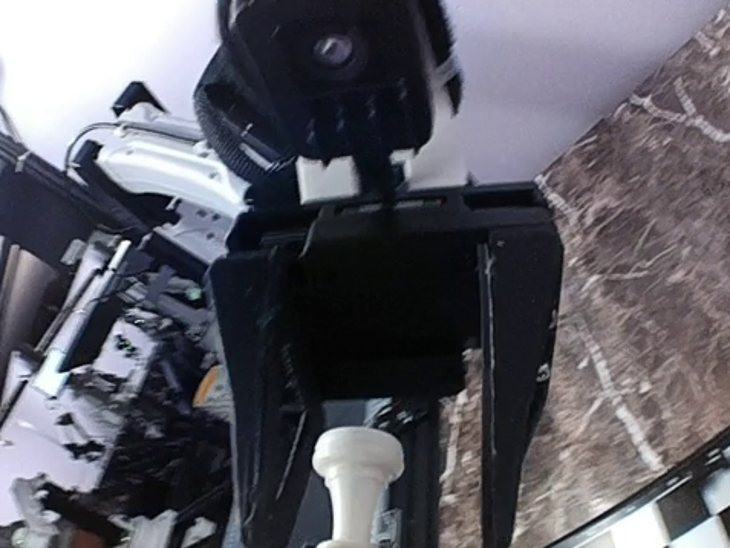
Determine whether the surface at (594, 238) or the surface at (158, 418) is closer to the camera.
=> surface at (594, 238)
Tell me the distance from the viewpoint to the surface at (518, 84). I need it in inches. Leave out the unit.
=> 24.2
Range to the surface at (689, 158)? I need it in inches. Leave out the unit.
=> 16.7
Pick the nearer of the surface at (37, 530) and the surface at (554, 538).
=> surface at (554, 538)
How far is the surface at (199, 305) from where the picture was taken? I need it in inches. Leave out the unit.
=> 53.1
